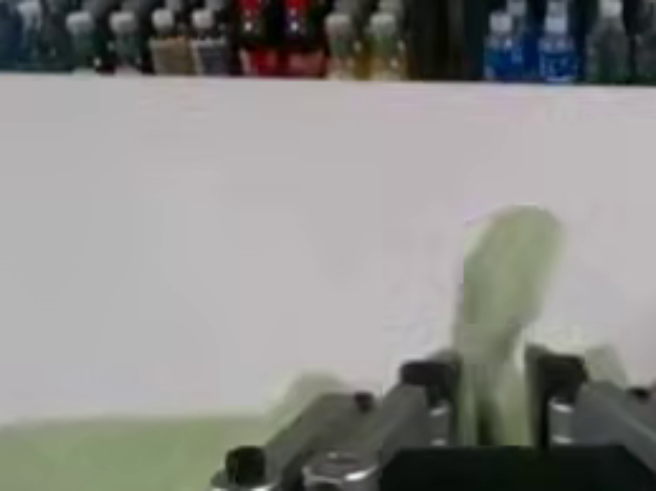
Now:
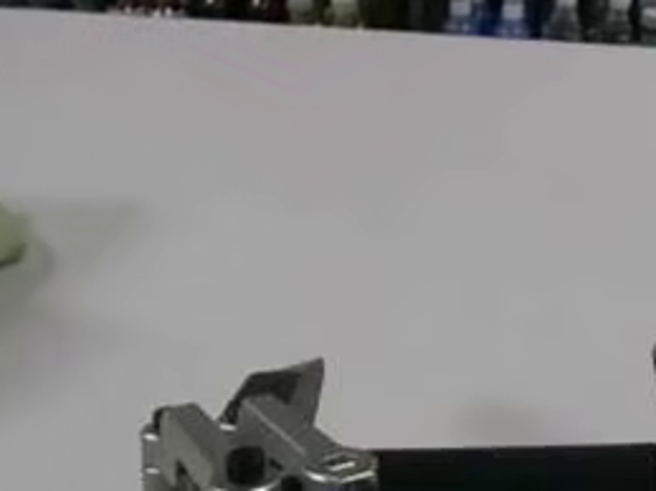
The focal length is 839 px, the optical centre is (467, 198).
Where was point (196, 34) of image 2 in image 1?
[224, 93]
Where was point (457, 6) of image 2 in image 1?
[497, 21]
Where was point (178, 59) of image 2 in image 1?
[205, 124]
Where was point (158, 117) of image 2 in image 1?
[184, 194]
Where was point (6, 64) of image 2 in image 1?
[33, 137]
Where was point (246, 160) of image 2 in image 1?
[274, 242]
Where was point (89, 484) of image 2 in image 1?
out of view
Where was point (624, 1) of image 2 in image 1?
out of view
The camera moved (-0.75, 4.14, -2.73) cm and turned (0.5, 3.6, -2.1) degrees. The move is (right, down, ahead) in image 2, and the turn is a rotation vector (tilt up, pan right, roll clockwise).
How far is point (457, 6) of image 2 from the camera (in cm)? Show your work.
In image 1: (497, 21)
Lens distortion: small
With the camera's turn undone = (497, 21) rotated by (-0.5, -3.6, 2.1) degrees = (451, 29)
Parallax in y = 29 - 6 = 23 px
Pixels from centre = 29 - 198 = -169 px
Depth = (focal length * move down - pixels from centre * move ahead) / parallax = (839 * 4.14 - (-169) * (-2.73)) / 23 = (3473.46 - 461.37) / 23 = 3012.09 / 23 = 131.0 cm
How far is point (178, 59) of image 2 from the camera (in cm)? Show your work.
In image 1: (205, 124)
Lens distortion: small
With the camera's turn undone = (205, 124) rotated by (-0.5, -3.6, 2.1) degrees = (149, 119)
Parallax in y = 119 - 59 = 60 px
Pixels from centre = 119 - 198 = -79 px
Depth = (focal length * move down - pixels from centre * move ahead) / parallax = (839 * 4.14 - (-79) * (-2.73)) / 60 = (3473.46 - 215.67) / 60 = 3257.79 / 60 = 54.3 cm
